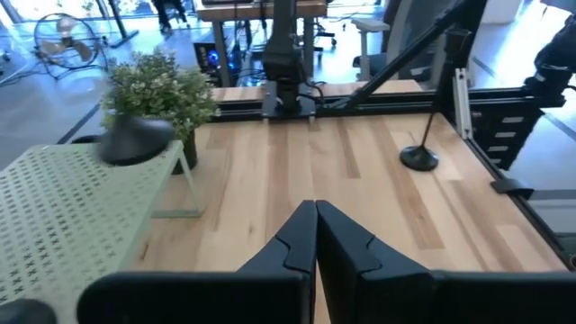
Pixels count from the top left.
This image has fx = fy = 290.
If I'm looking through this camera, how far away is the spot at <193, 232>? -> ~0.471 metres
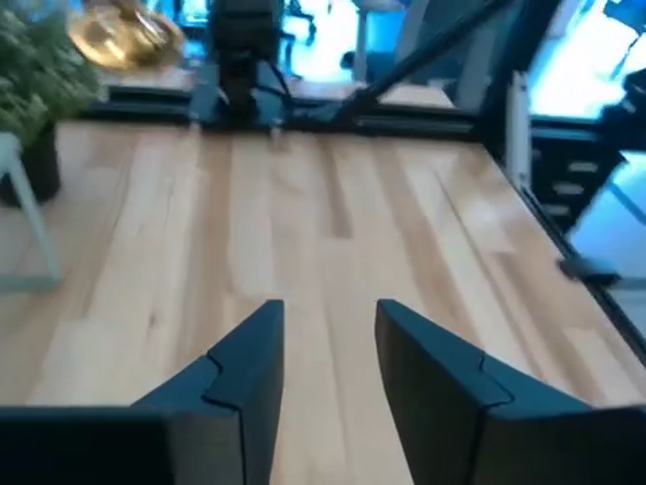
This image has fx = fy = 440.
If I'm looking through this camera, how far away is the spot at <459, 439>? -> ~0.066 metres
